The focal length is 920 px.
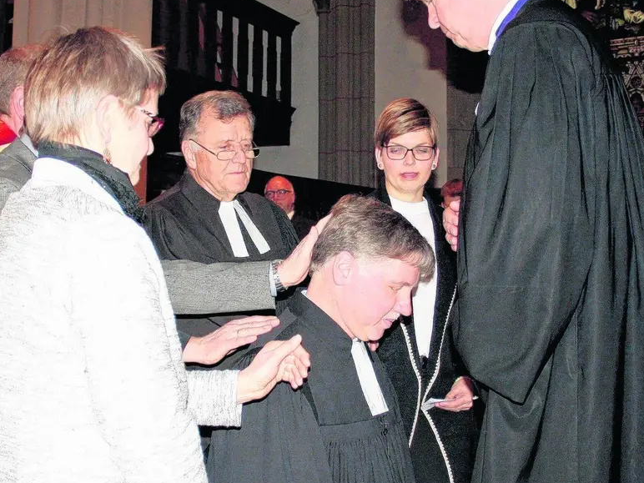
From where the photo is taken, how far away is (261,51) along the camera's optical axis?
1212 cm

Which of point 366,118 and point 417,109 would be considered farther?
point 366,118

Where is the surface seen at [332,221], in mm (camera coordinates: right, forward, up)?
(25, 2247, 48)

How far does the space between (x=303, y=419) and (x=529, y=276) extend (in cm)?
60

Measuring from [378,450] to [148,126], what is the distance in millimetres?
940

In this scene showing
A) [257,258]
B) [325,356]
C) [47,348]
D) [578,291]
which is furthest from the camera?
[257,258]

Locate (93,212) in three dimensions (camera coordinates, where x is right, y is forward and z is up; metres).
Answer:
(-0.35, 1.42, 0.04)

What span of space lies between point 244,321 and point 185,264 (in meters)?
0.36

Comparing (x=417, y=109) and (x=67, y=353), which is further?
(x=417, y=109)

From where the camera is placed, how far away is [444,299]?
10.0 feet

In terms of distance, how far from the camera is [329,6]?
13.0m

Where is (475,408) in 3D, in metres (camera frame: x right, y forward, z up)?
(0.50, 3.00, -0.55)

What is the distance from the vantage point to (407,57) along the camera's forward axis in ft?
40.7

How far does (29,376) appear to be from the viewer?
1386mm

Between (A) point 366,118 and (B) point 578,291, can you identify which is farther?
(A) point 366,118

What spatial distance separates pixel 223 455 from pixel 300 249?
571mm

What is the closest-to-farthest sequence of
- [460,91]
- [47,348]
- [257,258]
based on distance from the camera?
[47,348] < [257,258] < [460,91]

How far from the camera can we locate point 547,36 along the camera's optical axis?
5.96 ft

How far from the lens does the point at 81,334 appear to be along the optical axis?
4.52 feet

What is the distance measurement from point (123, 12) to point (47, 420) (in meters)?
3.48

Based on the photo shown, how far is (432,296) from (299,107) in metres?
10.4

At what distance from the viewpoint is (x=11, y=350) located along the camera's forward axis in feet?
4.58

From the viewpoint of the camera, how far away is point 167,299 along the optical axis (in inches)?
59.0
